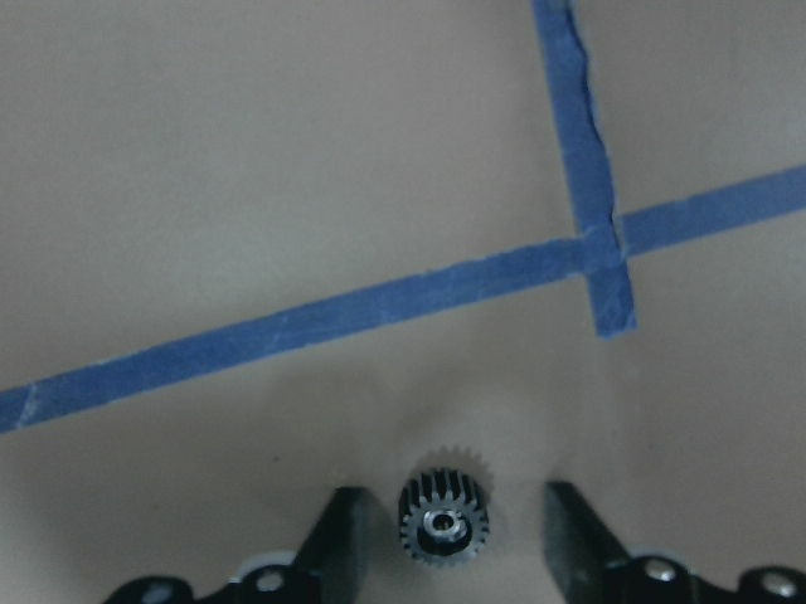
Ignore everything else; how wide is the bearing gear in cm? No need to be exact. 2
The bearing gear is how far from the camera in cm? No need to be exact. 14
